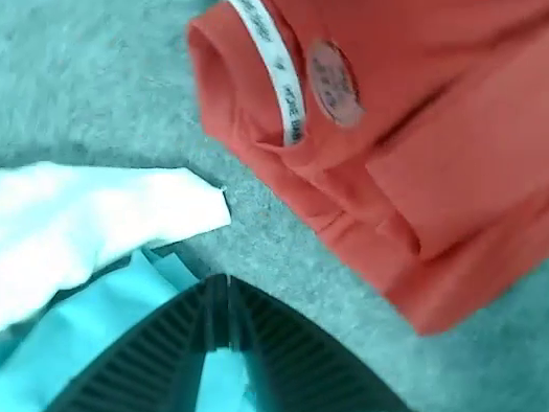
<question>hey which is further back, pixel [546, 109] or pixel [85, 133]
Format: JSON</question>
<answer>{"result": "pixel [85, 133]"}</answer>
<question>Along the viewing direction, how far away is the teal shirt at pixel [66, 350] in centimetres? Round it. Format: JSON</question>
<answer>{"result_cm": 21}</answer>
<question>Tell me how far into the scene the white shirt at pixel [47, 230] sits, measured from the camera. Use centimetres. Round it. Format: JSON</question>
<answer>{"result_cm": 20}</answer>
<question>How far is it from the white shirt at pixel [47, 230] over to the teal shirt at pixel [66, 350] in centimetres? Round it. Format: JSON</question>
<answer>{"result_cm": 6}</answer>
<question>distance from camera to pixel [35, 25] in centimetres? Round it. Format: JSON</question>
<answer>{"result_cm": 23}</answer>
<question>Looking at this photo, what's the depth of pixel [118, 114] in centimetres? Round it. Format: JSON</question>
<answer>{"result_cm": 23}</answer>
<question>Looking at this photo, what's the depth of pixel [142, 152] in centimetres? Round it. Format: JSON</question>
<answer>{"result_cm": 24}</answer>
<question>Depth reading at pixel [538, 229] in centimetres? Round it. Format: JSON</question>
<answer>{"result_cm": 21}</answer>
